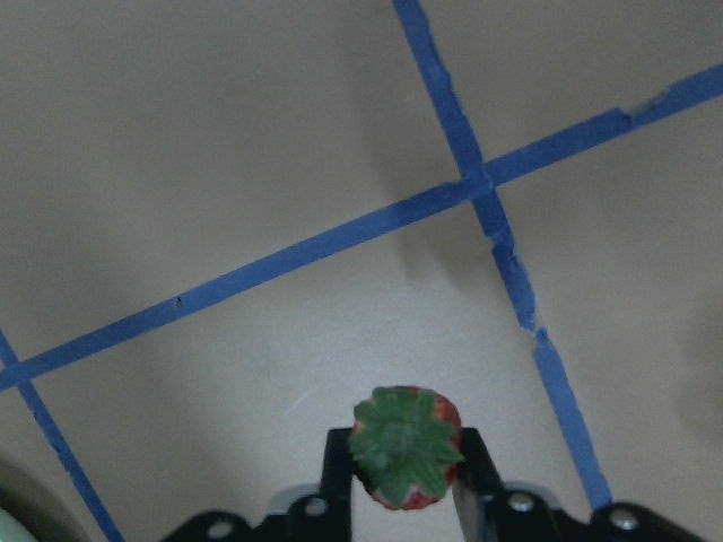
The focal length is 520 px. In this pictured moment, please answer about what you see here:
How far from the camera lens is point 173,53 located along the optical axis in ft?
0.672

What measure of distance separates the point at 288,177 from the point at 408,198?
0.159 ft

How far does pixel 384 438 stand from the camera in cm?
13.5

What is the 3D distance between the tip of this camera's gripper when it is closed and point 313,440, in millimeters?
88

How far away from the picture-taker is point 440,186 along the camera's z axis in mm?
201

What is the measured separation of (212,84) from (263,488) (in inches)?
7.19

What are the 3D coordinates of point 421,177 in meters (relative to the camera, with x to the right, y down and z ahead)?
(0.023, -0.036, 0.201)

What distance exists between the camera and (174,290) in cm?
23.1

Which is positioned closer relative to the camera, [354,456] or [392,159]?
[354,456]

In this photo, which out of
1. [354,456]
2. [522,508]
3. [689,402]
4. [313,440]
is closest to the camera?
[522,508]

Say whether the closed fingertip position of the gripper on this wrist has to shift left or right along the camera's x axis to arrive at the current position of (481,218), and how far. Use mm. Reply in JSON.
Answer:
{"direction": "right", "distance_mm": 33}

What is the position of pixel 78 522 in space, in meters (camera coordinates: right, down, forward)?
(-0.150, 0.132, 0.275)

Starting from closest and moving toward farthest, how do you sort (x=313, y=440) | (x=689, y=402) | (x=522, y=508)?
(x=522, y=508) → (x=689, y=402) → (x=313, y=440)

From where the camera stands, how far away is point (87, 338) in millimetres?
245

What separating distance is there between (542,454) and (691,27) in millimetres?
170

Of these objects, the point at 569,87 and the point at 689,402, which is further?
the point at 689,402

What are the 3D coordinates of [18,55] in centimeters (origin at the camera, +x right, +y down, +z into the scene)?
(-14.3, -9.0, 21.6)

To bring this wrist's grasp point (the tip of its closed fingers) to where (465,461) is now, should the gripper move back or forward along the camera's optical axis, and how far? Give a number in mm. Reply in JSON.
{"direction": "back", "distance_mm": 23}

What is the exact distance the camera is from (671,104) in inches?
7.13

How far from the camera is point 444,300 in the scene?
0.212 m

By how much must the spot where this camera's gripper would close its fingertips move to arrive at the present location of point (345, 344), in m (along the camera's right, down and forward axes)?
(-0.020, -0.027, 0.063)

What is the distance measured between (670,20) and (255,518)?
0.269 m

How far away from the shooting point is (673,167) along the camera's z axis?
186 millimetres

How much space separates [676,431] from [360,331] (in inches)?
5.26

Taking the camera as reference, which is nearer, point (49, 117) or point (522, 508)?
point (522, 508)

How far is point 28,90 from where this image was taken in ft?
0.719

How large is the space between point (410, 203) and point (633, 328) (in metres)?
0.099
